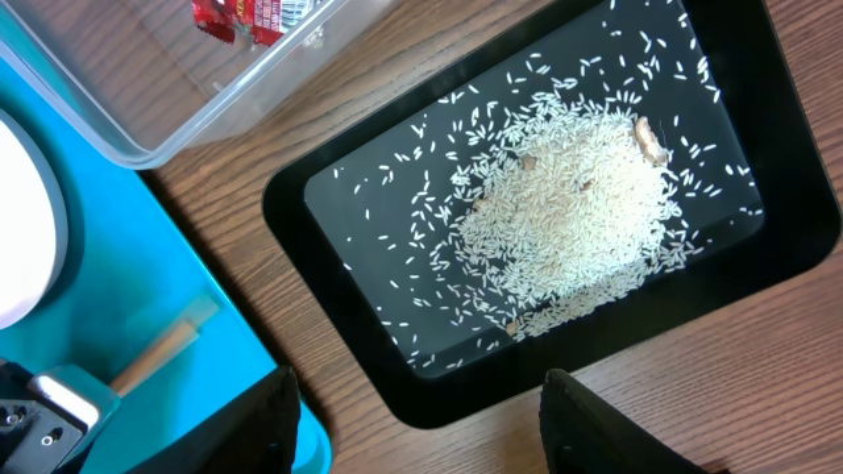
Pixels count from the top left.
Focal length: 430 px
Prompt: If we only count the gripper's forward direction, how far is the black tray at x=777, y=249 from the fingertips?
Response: ~15.7 centimeters

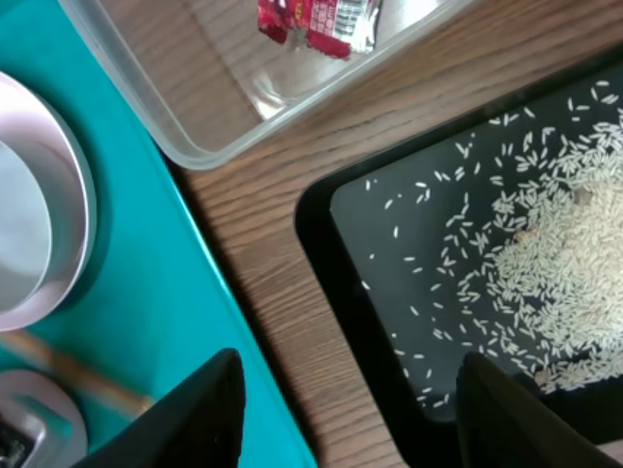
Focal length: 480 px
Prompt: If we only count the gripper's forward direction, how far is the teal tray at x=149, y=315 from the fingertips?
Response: ~19.7 centimeters

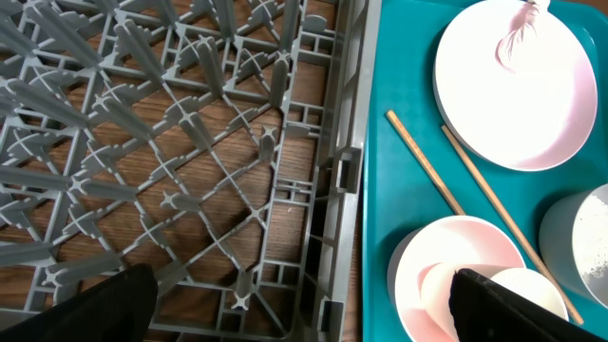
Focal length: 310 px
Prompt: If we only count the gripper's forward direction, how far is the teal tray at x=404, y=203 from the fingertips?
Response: ~18.6 centimeters

